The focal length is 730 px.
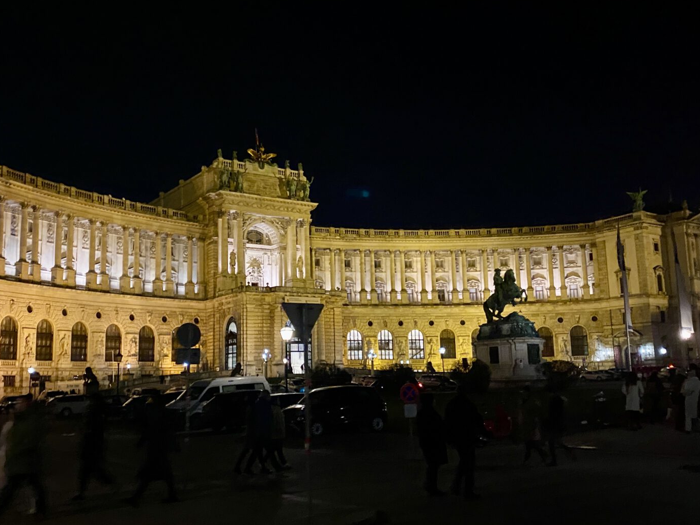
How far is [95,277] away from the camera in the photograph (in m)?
66.3

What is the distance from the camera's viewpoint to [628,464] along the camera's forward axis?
17.2 metres

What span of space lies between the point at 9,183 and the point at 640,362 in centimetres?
6504

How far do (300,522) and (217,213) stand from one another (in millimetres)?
63188

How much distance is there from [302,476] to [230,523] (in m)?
5.49

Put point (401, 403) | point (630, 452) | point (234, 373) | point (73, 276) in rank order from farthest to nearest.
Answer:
point (73, 276) → point (234, 373) → point (401, 403) → point (630, 452)

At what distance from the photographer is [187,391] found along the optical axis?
3213 cm

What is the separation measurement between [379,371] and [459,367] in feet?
24.8

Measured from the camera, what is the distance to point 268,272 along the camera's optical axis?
256 feet

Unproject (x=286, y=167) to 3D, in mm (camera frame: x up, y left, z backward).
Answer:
(10154, 6847, -77684)

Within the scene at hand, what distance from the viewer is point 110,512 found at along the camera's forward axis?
40.3ft

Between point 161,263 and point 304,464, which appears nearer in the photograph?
point 304,464

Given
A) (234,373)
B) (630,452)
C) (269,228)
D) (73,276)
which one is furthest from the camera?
(269,228)

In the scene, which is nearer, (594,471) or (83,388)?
(594,471)

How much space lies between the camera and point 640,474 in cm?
1562

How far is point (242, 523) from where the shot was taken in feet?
37.0

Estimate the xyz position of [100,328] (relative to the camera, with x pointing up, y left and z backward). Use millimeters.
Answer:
(-5913, 22526, -64662)

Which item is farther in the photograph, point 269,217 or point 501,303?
point 269,217

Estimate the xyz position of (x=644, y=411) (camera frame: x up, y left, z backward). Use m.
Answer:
(-5.33, -10.50, -26.47)

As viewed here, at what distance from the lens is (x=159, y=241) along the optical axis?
72396mm

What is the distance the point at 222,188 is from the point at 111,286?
14354mm

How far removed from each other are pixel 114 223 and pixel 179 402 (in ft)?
138

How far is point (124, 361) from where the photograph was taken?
65.7 meters
